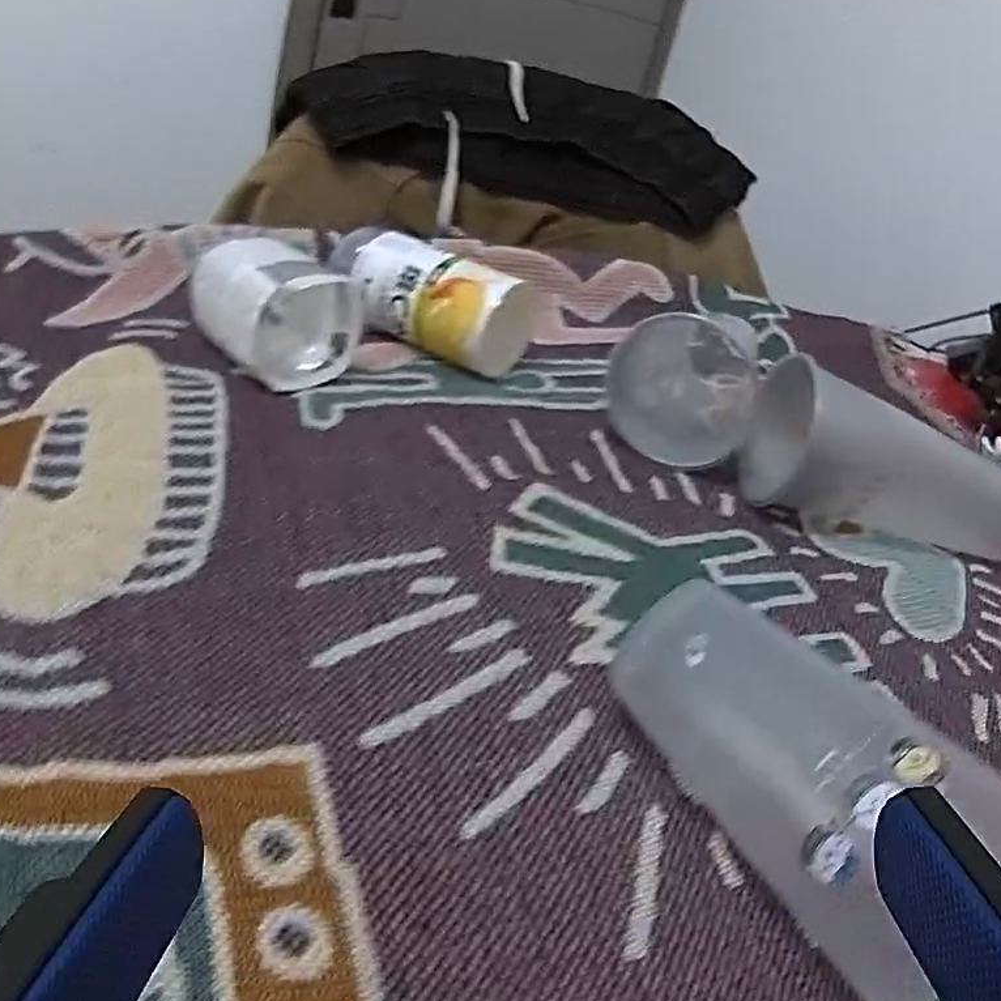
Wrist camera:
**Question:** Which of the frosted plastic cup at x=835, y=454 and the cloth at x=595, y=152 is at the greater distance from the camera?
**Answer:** the cloth

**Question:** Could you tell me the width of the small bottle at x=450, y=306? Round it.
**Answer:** 0.06 m

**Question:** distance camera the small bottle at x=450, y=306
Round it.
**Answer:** 0.45 m

